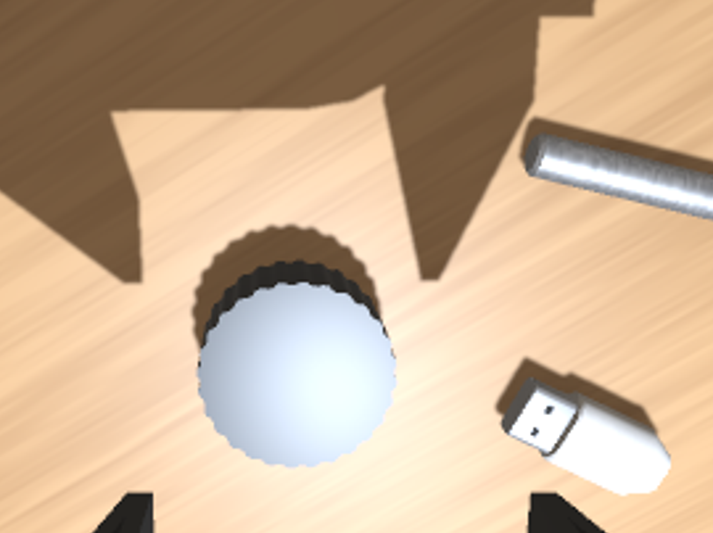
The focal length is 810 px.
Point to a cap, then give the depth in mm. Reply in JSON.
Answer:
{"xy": [297, 365], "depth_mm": 162}

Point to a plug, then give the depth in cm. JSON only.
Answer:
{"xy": [587, 439], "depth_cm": 18.0}

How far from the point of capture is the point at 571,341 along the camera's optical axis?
18.5 cm

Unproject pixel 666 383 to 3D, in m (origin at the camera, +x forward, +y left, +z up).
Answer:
(0.190, -0.068, -0.026)

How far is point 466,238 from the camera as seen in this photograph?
0.176m

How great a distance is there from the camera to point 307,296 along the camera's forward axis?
15.8 centimetres

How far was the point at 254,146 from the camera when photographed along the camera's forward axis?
0.540 feet

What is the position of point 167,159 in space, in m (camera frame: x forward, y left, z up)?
(0.163, 0.039, 0.022)

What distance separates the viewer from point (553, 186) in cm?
17.4

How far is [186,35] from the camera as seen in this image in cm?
15.7

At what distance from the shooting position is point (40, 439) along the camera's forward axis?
0.177m

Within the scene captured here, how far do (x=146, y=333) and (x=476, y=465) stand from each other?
0.266 feet

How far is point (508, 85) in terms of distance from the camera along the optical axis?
16.7 centimetres
